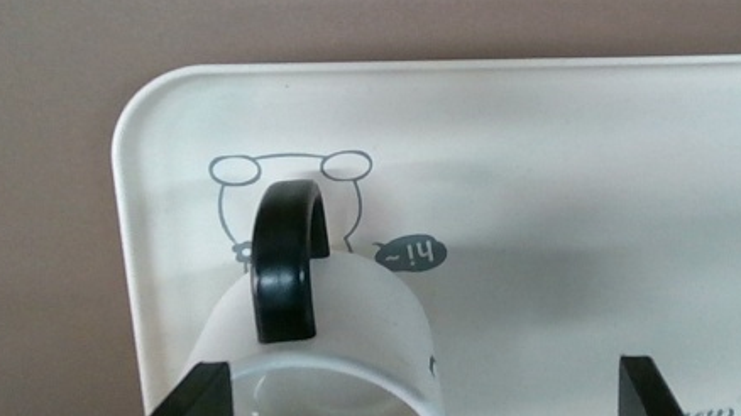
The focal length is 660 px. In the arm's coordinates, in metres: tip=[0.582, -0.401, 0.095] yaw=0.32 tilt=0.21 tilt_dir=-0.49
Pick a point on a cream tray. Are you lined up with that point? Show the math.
Cream tray: pixel (686, 220)
Where the gripper would land: (407, 226)
Offset right in the picture ≈ 0.116 m
Offset up in the picture ≈ -0.007 m
Picture right, in the arm's axes = (cos(yaw), sin(yaw)) = (cos(0.32), sin(0.32)) = (0.949, 0.315)
Picture up, in the arm's axes = (-sin(yaw), cos(yaw)) = (-0.315, 0.949)
Move = offset right × picture right + offset up × picture up = 0.116 × (0.949, 0.315) + (-0.007) × (-0.315, 0.949) = (0.112, 0.030) m
Goal = tip + move = (0.582, -0.401) + (0.112, 0.030) = (0.694, -0.371) m
Distance to move = √(0.112² + 0.030²) = 0.116 m
Lined up (within 0.02 m)? 0.116 ≥ 0.02, so no
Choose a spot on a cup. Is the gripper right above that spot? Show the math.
Cup: pixel (330, 389)
Where the gripper would land: (407, 226)
Offset right in the picture ≈ -0.035 m
Offset up in the picture ≈ -0.067 m
Picture right, in the arm's axes = (cos(yaw), sin(yaw)) = (cos(0.32), sin(0.32)) = (0.949, 0.315)
Picture up, in the arm's axes = (-sin(yaw), cos(yaw)) = (-0.315, 0.949)
Move = offset right × picture right + offset up × picture up = -0.035 × (0.949, 0.315) + (-0.067) × (-0.315, 0.949) = (-0.012, -0.075) m
Goal = tip + move = (0.582, -0.401) + (-0.012, -0.075) = (0.570, -0.476) m
Distance to move = √((-0.012)² + (-0.075)²) = 0.076 m
Lined up (within 0.02 m)? 0.076 ≥ 0.02, so no
